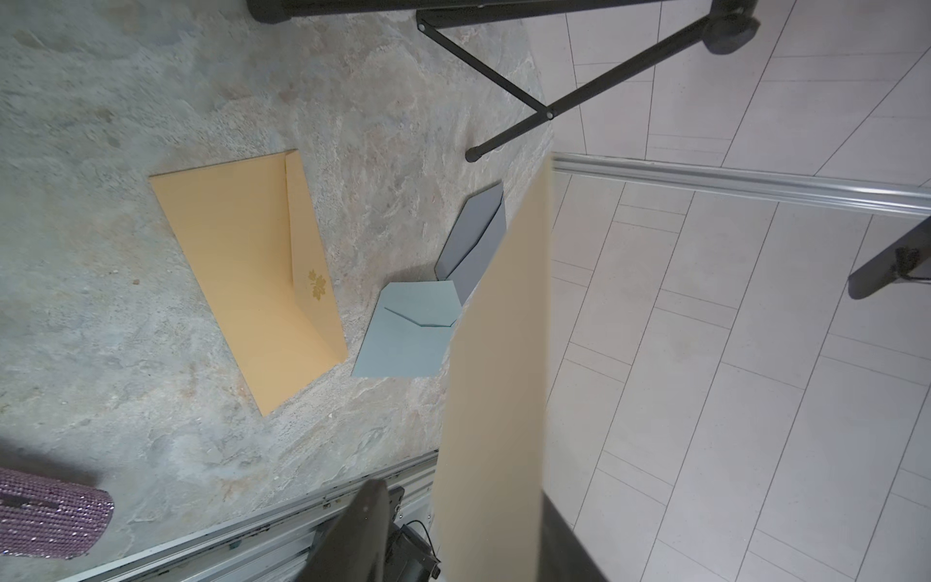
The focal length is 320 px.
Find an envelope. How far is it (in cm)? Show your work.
Location: (418, 310)
Endpoints: (394, 376), (428, 281)
Size in the image = √((428 − 394)² + (376 − 281)²) = 101 px
Physical size ≈ 14.7 cm
Distance from the camera = focal length × physical size ÷ size in the image = 320 × 14.7 ÷ 101 = 46.6 cm
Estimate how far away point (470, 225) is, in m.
0.543
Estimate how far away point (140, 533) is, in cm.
26.9
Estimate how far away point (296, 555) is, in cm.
43.3
